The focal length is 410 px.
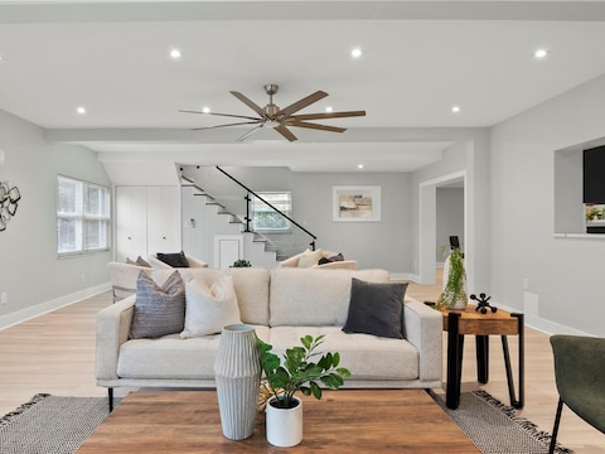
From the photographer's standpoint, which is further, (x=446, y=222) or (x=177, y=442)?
(x=446, y=222)

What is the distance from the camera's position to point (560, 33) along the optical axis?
3.26m

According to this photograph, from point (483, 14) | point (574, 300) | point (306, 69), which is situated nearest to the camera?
point (483, 14)

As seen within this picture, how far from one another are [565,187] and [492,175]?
1282 mm

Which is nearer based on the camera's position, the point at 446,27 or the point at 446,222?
the point at 446,27

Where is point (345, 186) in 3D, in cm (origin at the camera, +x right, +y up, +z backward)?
(99, 95, -968)

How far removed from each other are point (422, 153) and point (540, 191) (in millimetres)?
2960

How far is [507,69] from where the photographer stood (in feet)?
13.0

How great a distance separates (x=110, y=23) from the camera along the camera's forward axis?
281 centimetres

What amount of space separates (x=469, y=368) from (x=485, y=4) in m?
2.77

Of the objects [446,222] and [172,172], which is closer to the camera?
[172,172]

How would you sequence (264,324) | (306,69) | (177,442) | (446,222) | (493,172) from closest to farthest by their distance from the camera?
(177,442) → (264,324) → (306,69) → (493,172) → (446,222)

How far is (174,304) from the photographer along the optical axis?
279 centimetres

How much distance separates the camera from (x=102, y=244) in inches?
310

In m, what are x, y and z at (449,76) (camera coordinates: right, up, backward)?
(1.39, 1.44, -4.06)

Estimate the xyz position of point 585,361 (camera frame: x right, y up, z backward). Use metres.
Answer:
(1.32, -0.63, -2.05)

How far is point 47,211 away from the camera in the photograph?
18.9 feet

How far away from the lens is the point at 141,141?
599 cm

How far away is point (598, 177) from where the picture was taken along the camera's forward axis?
5.29m

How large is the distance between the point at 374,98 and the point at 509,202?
2437 mm

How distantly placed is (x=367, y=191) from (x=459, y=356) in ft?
23.6

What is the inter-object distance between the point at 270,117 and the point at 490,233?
3.86m

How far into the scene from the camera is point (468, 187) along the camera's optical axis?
20.6 feet
